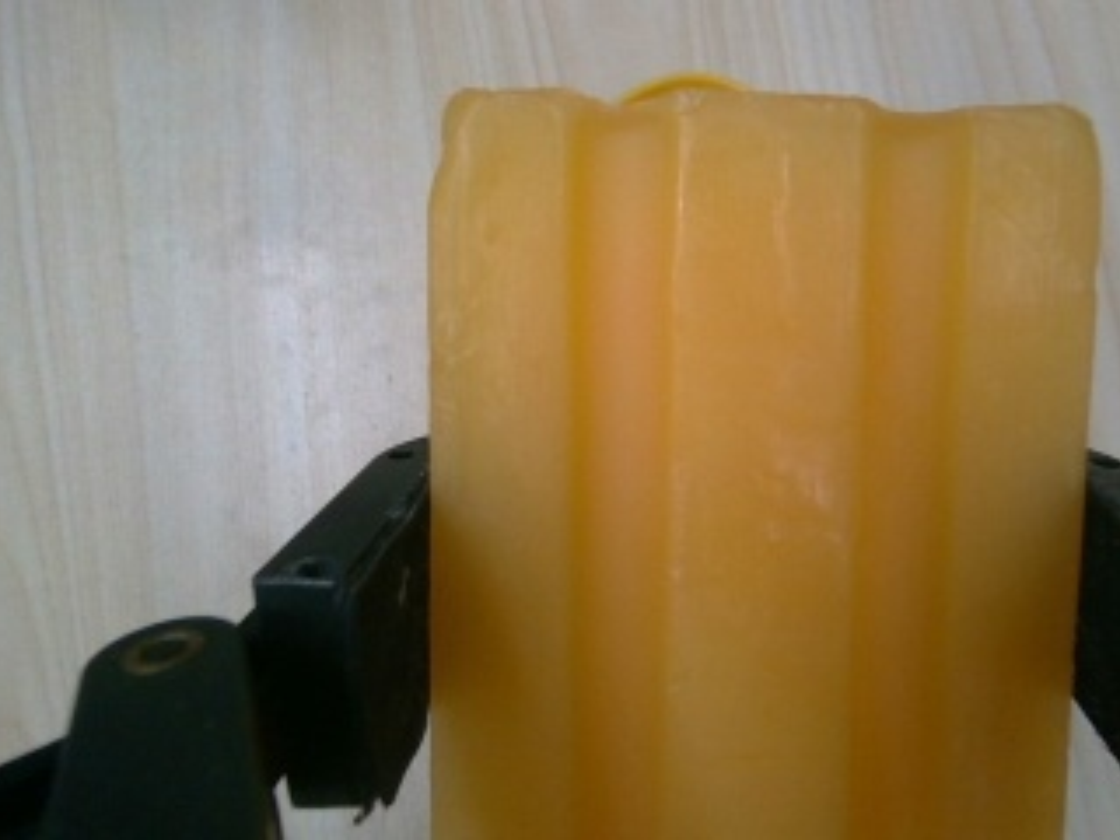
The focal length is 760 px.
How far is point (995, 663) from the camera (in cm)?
7.7
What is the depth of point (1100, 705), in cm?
7.9
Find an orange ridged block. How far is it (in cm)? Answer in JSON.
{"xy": [761, 470], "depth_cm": 7.4}
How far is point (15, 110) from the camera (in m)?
0.208
